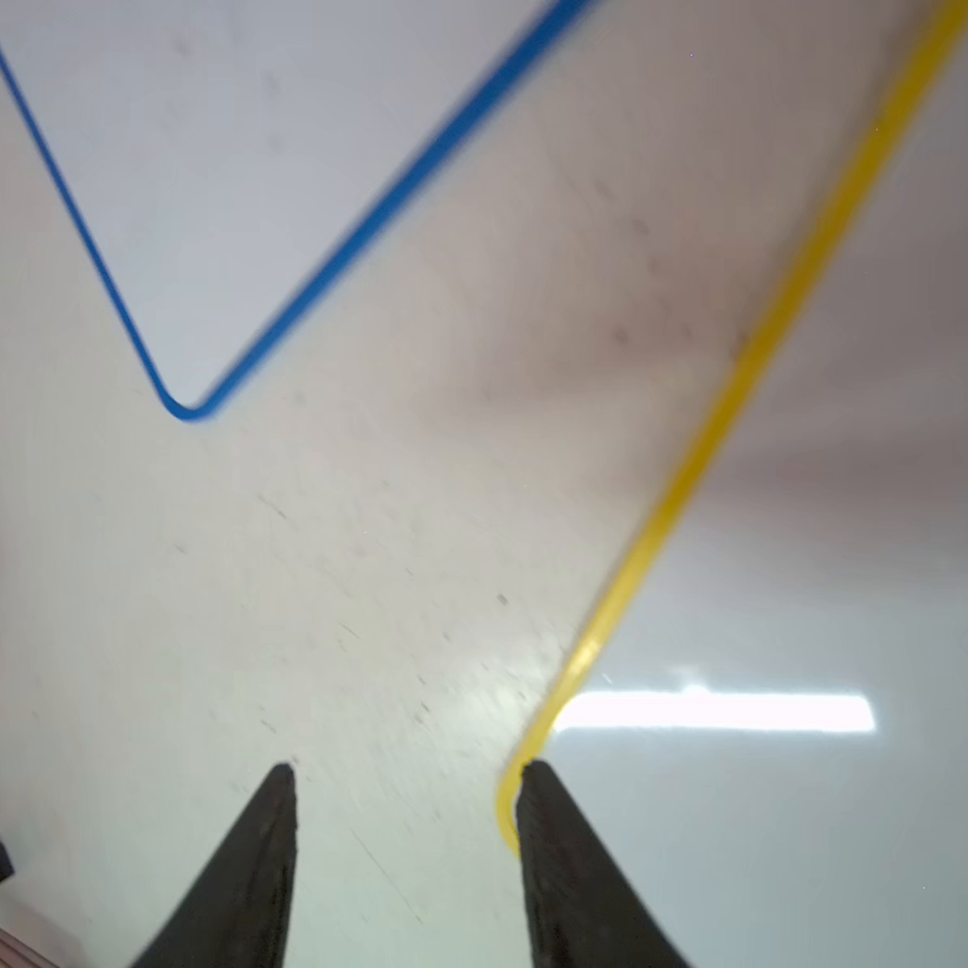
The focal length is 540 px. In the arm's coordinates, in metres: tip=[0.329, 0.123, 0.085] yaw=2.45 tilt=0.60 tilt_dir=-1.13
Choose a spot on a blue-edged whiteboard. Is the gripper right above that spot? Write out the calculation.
Blue-edged whiteboard: at (239, 132)
Where the gripper would land: (559, 617)
Error right in the image ≈ -0.114 m
Error up in the image ≈ 0.136 m
Image right, in the arm's axes = (cos(yaw), sin(yaw)) = (cos(2.45), sin(2.45)) = (-0.770, 0.638)
Image up, in the arm's axes = (-sin(yaw), cos(yaw)) = (-0.638, -0.770)
Move = error right · image right + error up · image up = -0.114 · (-0.770, 0.638) + 0.136 · (-0.638, -0.770) = (0.001, -0.177) m
Goal = tip + move = (0.329, 0.123) + (0.001, -0.177) = (0.330, -0.054) m
Distance to move = √(0.001² + (-0.177)²) = 0.177 m
Lined up (within 0.02 m)? 0.177 ≥ 0.02, so no
